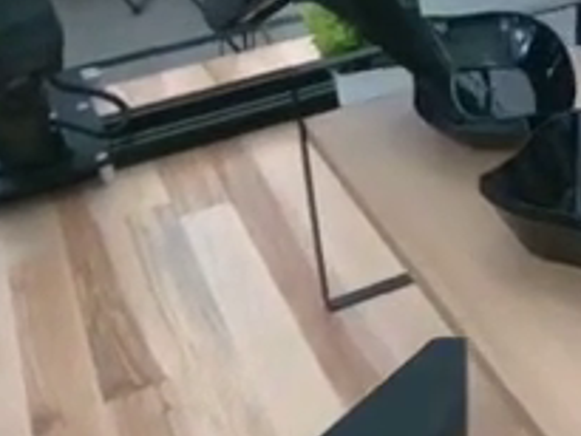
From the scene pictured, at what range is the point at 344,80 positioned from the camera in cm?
78.3

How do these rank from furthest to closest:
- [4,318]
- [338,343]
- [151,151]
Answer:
[151,151] > [4,318] > [338,343]

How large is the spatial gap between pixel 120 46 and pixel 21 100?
247.1 centimetres

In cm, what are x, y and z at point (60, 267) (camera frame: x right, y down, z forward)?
(-16.7, 3.8, 74.1)

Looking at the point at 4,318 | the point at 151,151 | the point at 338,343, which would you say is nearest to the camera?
the point at 338,343

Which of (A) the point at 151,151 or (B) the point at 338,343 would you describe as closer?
(B) the point at 338,343

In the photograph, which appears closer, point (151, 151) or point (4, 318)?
point (4, 318)

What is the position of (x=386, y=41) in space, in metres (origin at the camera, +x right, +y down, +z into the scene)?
(0.054, -0.097, 0.507)

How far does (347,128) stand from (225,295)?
18.6cm

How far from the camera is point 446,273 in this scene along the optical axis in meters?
0.420

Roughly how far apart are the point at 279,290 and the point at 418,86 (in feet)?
0.708

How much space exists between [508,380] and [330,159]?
0.662 feet

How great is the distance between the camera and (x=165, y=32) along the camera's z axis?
10.717 ft

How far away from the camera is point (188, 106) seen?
0.909 metres

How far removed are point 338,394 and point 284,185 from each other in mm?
256

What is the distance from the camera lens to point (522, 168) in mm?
421

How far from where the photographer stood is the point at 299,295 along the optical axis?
0.663 meters

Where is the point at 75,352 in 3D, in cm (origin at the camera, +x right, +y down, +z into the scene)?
(-13.9, 9.0, 65.5)

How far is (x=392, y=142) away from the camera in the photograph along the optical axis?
1.725ft

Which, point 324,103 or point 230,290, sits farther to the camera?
point 324,103

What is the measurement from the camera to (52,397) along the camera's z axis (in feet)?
2.036

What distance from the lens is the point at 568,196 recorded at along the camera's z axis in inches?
16.89

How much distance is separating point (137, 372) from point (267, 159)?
0.870ft
